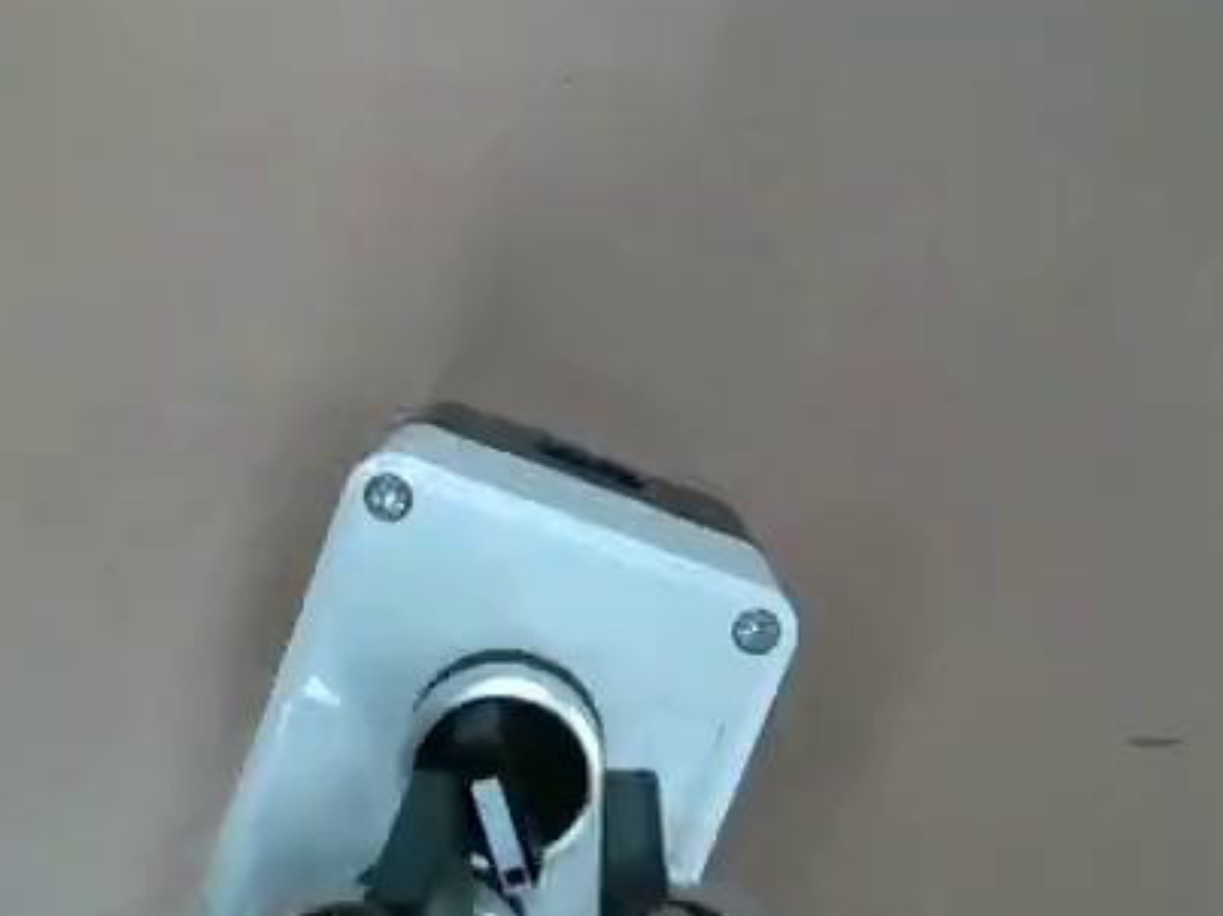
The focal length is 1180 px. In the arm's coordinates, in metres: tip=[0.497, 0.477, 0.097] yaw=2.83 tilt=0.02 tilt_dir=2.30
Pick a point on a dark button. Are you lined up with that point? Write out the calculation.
Dark button: pixel (505, 705)
Going straight down, the gripper lands at: (548, 796)
Error right in the image ≈ -0.005 m
Error up in the image ≈ 0.012 m
Image right, in the arm's axes = (cos(yaw), sin(yaw)) = (cos(2.83), sin(2.83)) = (-0.952, 0.307)
Image up, in the arm's axes = (-sin(yaw), cos(yaw)) = (-0.307, -0.952)
Move = error right · image right + error up · image up = -0.005 · (-0.952, 0.307) + 0.012 · (-0.307, -0.952) = (0.001, -0.013) m
Target = tip + move = (0.497, 0.477) + (0.001, -0.013) = (0.498, 0.464) m
Length of the move = √(0.001² + (-0.013)²) = 0.013 m
Lined up (within 0.02 m)? 0.013 < 0.02, so yes
